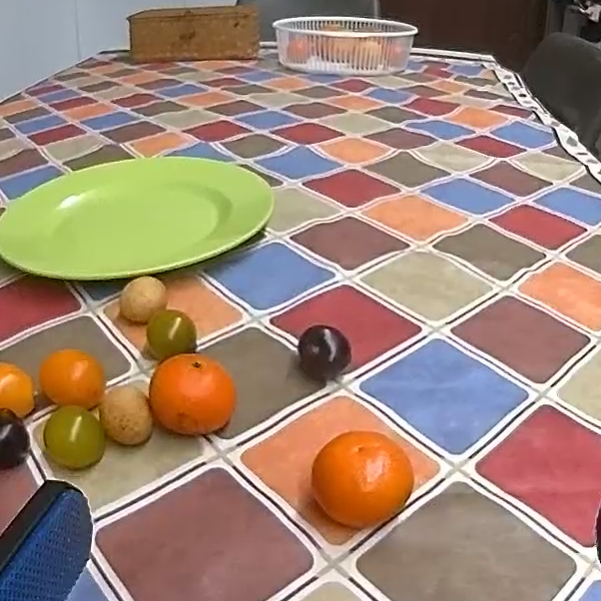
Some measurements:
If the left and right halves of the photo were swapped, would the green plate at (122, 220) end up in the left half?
No
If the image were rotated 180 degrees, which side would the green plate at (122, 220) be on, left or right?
Right
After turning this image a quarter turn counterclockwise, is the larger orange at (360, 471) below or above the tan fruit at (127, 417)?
Above
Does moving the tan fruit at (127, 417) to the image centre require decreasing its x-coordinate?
No
